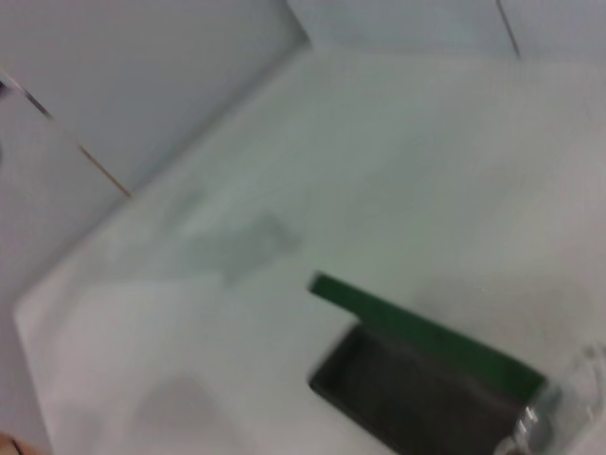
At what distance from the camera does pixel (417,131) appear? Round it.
I'd estimate 57 cm.

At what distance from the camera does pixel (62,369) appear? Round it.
I'd estimate 63 cm.

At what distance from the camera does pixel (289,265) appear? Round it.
I'd estimate 55 cm.

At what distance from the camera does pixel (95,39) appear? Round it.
I'd estimate 77 cm.

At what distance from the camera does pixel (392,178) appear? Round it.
I'd estimate 54 cm.

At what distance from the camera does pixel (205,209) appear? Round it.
I'd estimate 71 cm.

